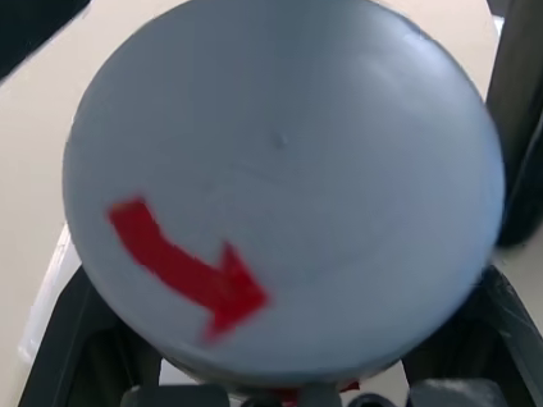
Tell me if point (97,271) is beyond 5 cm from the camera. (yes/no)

Yes.

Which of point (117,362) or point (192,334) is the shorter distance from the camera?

Point (192,334).

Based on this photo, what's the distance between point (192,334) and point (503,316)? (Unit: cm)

About 5.2 cm.

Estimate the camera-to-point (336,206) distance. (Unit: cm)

About 6.6 cm.

